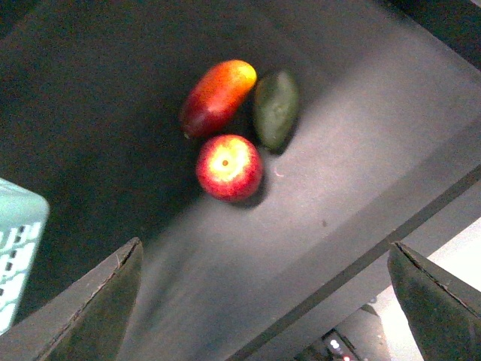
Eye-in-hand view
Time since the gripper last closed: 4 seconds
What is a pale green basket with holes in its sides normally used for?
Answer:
It is normally used for holding or carrying things.
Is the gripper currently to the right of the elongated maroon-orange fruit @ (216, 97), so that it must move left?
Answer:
Yes
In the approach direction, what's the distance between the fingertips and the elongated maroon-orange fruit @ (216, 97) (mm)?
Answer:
~300 mm
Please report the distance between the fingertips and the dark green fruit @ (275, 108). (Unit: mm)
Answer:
~281 mm
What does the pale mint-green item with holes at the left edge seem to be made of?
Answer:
Plastic
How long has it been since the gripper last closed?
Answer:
It has been 4 seconds since the gripper last closed.
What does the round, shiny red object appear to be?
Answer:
A red fruit, like an apple
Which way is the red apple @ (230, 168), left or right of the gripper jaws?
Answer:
Left
